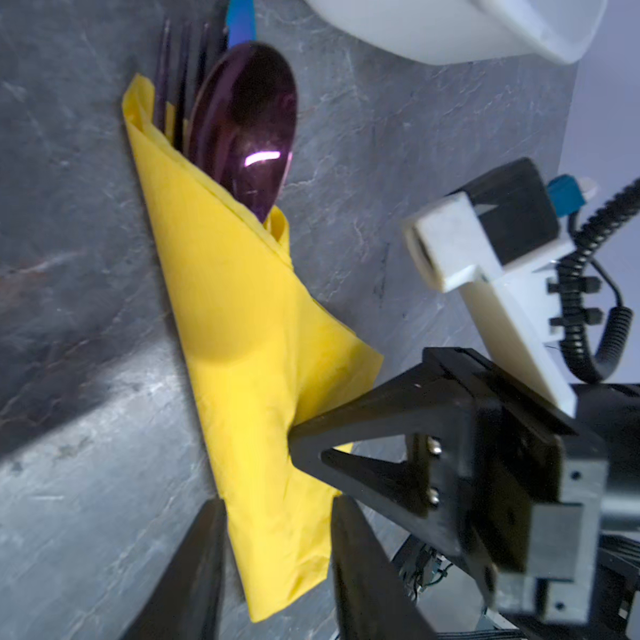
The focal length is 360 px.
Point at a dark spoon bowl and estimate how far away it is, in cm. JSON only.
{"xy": [239, 145], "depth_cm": 10.1}
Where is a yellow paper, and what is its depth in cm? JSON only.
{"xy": [278, 363], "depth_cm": 14.2}
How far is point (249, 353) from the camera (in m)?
0.129
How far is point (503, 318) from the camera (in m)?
0.137
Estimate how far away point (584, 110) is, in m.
0.406
